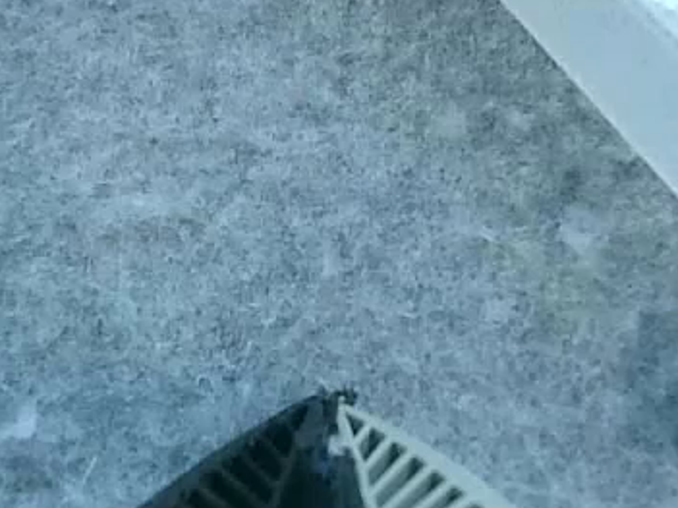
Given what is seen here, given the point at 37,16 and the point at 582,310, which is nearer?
the point at 582,310

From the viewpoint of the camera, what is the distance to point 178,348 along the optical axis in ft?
0.494

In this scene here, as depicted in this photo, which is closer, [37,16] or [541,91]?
[541,91]

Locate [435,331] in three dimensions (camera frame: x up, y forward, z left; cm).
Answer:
(-1.3, 14.4, -1.6)

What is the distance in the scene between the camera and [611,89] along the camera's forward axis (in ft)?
0.495

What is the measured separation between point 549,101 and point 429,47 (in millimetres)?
24

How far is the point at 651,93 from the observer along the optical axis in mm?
149

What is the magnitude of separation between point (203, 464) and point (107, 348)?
4.6cm

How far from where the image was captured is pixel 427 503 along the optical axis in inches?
4.12

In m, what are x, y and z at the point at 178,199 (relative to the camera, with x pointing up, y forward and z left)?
(0.010, 0.158, 0.029)

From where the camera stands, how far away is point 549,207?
0.147 metres

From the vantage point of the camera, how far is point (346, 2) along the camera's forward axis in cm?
16.4

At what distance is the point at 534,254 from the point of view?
145 millimetres

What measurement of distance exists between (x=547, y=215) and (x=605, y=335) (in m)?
0.022

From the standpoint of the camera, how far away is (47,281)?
0.158m

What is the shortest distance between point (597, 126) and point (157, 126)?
0.259ft

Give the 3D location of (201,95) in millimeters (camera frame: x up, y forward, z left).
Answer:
(29, 163, 25)

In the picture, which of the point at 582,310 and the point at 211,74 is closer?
the point at 582,310

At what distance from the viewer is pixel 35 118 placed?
16.7 cm

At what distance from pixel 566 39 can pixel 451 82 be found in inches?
0.84

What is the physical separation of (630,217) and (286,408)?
0.065 m
